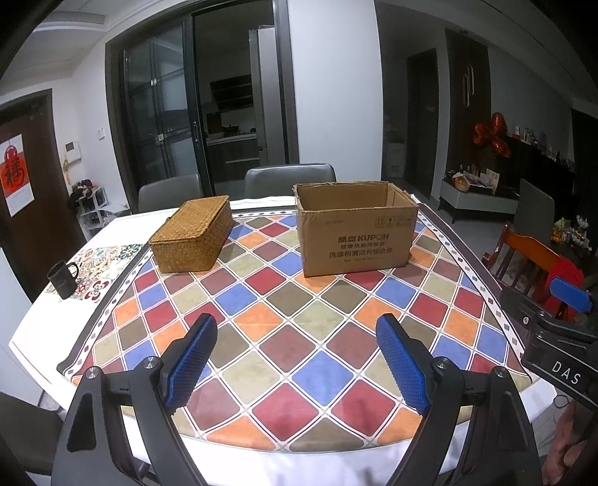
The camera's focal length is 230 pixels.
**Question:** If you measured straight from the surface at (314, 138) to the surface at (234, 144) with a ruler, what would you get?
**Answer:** About 225.0 cm.

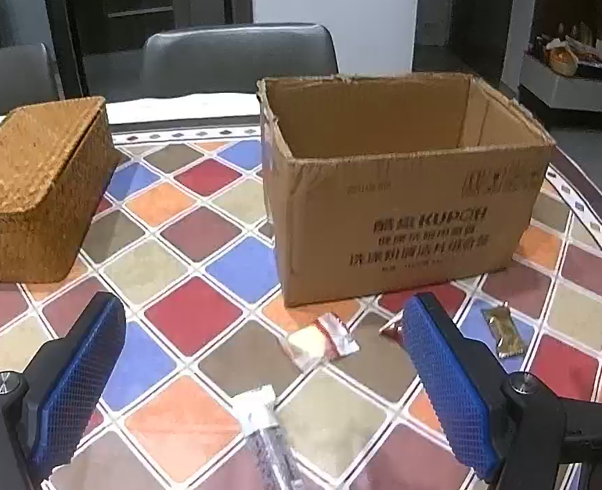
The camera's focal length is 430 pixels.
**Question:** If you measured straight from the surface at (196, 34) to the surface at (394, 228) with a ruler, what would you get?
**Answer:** About 59.2 cm.

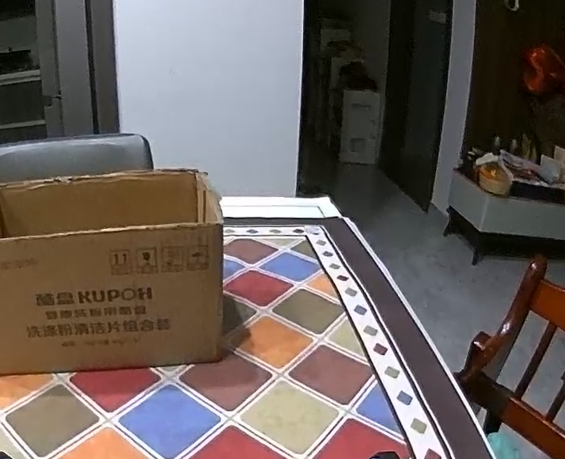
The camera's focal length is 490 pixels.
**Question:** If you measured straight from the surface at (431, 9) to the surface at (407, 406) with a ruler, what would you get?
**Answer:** About 303.3 cm.

